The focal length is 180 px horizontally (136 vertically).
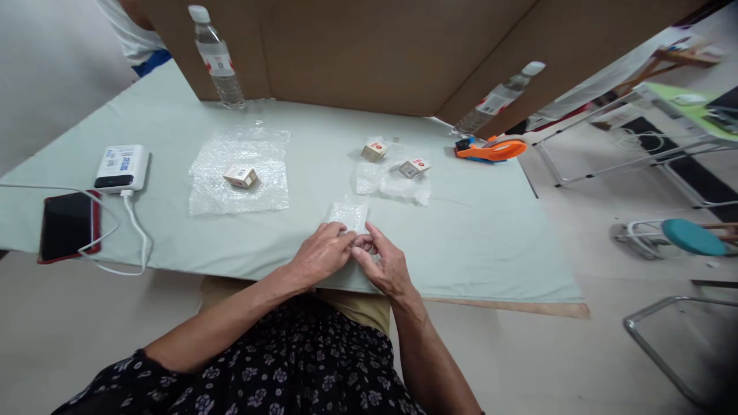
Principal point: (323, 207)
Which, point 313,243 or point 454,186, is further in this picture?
point 454,186

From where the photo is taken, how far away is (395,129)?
56.9cm

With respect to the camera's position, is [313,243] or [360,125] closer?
[313,243]

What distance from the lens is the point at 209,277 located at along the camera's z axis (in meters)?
0.444

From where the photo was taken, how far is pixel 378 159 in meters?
0.491

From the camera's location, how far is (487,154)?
510mm

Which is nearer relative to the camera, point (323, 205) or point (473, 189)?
point (323, 205)

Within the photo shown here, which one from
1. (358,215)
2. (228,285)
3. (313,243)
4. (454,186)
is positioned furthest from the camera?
(454,186)

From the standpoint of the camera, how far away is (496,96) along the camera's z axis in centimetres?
44.7

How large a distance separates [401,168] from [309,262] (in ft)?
1.304

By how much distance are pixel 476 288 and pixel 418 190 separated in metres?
0.285

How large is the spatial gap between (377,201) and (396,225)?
0.287ft

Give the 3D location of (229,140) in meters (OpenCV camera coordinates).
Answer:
(-0.241, -0.230, 0.467)

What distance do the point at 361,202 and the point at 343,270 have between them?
0.193 metres

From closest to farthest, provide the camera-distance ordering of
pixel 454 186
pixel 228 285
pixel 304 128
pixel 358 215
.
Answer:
pixel 358 215 < pixel 228 285 < pixel 454 186 < pixel 304 128

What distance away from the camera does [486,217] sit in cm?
42.8

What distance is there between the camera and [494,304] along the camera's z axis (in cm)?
35.0

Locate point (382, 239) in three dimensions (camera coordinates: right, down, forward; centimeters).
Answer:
(9.1, 6.3, 27.8)

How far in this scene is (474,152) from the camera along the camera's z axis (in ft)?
1.671

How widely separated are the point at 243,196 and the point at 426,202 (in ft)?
1.372

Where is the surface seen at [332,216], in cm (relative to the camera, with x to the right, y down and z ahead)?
(2.0, 2.3, 38.9)

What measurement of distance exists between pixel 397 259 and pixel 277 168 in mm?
359

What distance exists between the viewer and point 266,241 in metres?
0.353
